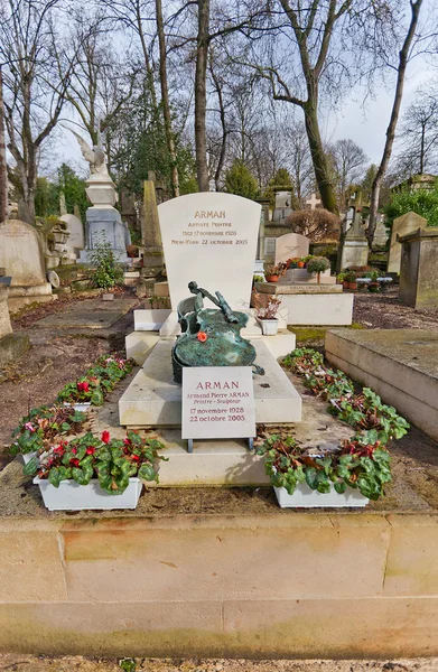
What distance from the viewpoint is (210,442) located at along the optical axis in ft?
6.72

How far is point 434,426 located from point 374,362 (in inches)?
30.5

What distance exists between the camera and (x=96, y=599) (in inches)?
62.2

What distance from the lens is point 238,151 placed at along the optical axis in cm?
2806

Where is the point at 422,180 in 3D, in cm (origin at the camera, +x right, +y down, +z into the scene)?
(841, -640, 1443)

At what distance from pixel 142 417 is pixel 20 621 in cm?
111

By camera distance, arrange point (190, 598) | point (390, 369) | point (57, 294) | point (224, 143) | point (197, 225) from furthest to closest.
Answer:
point (224, 143)
point (57, 294)
point (197, 225)
point (390, 369)
point (190, 598)

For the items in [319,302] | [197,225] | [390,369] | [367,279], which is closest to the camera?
[390,369]

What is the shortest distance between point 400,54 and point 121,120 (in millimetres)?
13135

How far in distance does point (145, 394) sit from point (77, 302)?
6.13 meters

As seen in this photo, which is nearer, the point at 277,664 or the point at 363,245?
the point at 277,664

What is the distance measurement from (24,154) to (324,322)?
21953 millimetres

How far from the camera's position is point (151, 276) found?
30.6 feet

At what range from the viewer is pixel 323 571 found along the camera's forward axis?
156 centimetres

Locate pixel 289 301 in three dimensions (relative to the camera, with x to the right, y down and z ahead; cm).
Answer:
(110, -53, 544)

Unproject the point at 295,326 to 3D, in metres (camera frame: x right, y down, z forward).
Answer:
(1.19, -0.15, 5.48)

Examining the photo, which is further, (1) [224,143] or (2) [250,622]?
(1) [224,143]

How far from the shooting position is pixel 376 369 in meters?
3.03

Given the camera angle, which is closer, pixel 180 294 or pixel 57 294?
pixel 180 294

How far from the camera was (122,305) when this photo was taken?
698 cm

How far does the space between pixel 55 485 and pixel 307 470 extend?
1.16m

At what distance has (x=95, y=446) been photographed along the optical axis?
178 cm

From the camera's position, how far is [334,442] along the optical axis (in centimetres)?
204
